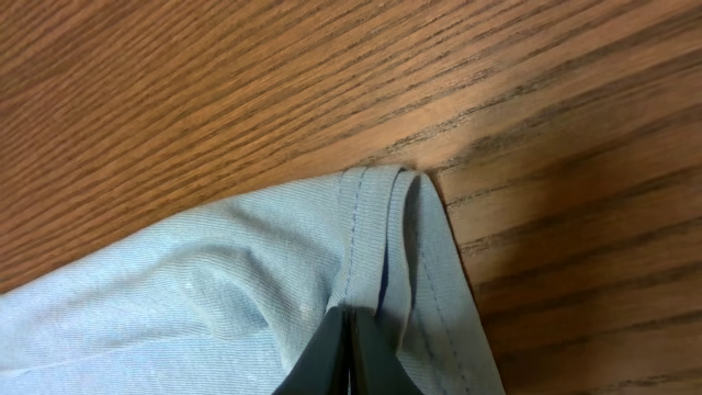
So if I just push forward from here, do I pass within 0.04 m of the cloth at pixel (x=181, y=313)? No
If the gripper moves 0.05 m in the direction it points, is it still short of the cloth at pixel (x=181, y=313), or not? No
